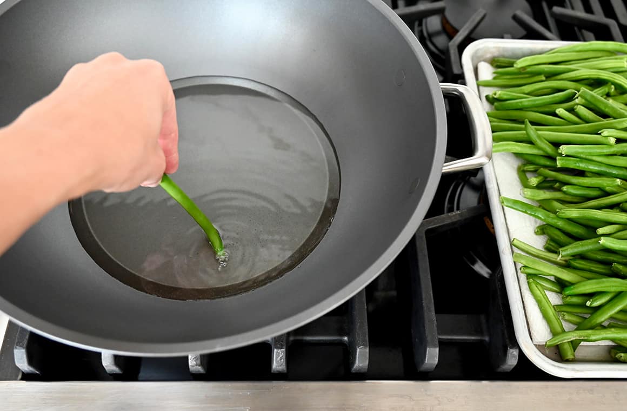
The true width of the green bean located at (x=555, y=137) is 0.009 m.
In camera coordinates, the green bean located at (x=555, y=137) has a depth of 0.716 m.
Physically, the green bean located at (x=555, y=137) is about 0.110 m in length.
